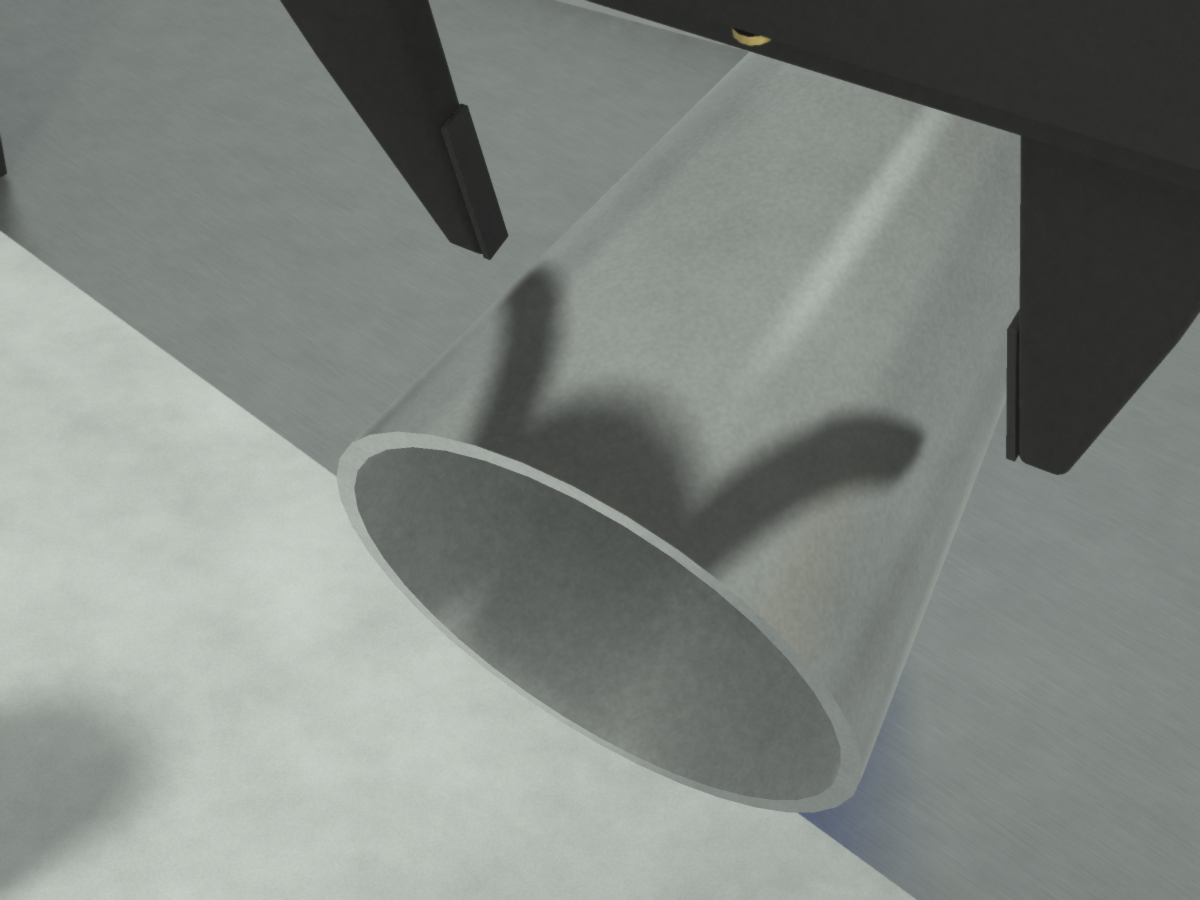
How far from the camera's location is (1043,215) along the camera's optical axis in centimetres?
21.4

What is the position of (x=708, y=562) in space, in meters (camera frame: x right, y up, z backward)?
(0.013, -0.013, -0.233)

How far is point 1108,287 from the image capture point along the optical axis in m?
0.22

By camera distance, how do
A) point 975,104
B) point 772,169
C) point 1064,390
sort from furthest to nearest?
1. point 772,169
2. point 1064,390
3. point 975,104

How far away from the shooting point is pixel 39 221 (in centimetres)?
251.2

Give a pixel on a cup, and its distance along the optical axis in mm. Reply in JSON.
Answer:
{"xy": [724, 428], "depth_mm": 242}

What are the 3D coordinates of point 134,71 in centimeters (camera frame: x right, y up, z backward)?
(-68.5, 55.7, -289.8)

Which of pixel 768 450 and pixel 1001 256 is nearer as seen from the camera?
pixel 768 450

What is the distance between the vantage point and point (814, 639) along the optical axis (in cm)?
23.9

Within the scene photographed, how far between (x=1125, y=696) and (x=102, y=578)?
1.28 metres

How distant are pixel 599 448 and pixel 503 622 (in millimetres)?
75

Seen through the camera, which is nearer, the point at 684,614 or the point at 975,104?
the point at 975,104

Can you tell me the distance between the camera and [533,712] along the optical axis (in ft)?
2.14

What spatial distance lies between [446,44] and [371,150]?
1.230ft

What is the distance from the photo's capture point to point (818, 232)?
260mm

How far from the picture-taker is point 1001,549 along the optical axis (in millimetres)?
1969

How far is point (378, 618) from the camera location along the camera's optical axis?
2.270ft

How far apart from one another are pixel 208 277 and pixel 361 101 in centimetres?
217.5
